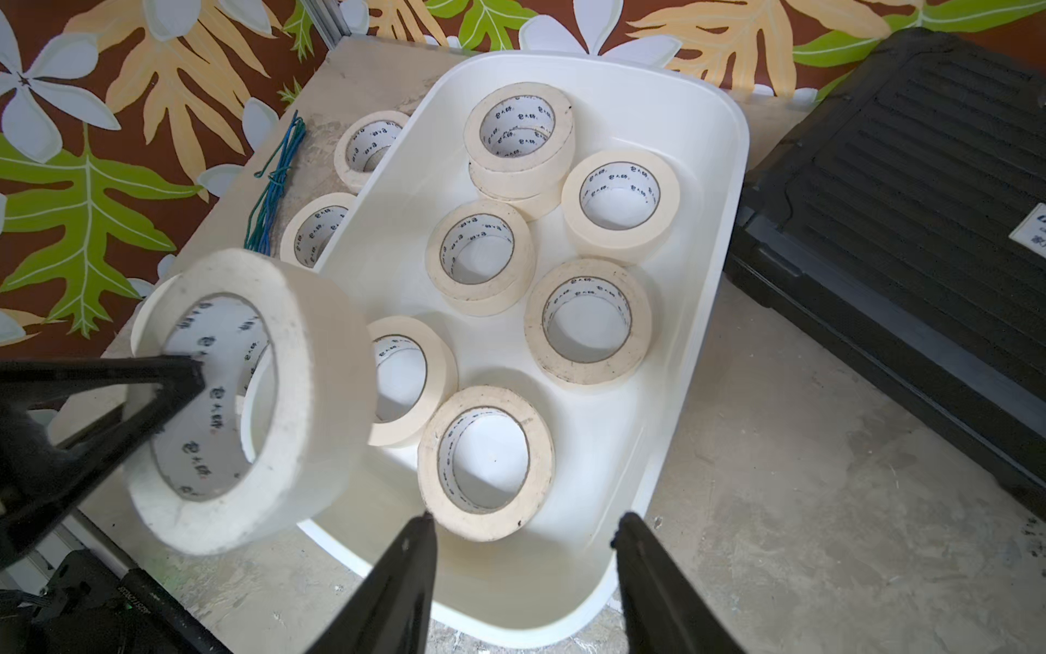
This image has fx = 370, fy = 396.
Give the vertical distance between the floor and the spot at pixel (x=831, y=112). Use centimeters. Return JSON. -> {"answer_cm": 7.6}
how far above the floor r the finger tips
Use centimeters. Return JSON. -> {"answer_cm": 24.9}
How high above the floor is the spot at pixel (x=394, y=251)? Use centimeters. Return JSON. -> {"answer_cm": 3.1}
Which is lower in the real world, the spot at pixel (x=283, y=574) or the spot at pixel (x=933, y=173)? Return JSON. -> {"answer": "spot at pixel (x=283, y=574)"}
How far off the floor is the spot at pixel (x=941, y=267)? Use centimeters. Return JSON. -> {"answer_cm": 7.7}
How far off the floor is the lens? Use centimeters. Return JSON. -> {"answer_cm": 35.5}
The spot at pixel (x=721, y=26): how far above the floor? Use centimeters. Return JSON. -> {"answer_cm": 4.6}
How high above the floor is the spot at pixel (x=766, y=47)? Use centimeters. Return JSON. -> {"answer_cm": 3.0}
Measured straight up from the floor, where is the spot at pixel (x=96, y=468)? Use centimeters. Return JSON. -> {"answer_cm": 23.6}
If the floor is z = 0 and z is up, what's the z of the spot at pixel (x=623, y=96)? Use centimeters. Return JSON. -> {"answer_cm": 6.5}
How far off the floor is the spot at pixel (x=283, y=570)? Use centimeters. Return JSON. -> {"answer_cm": 0.0}
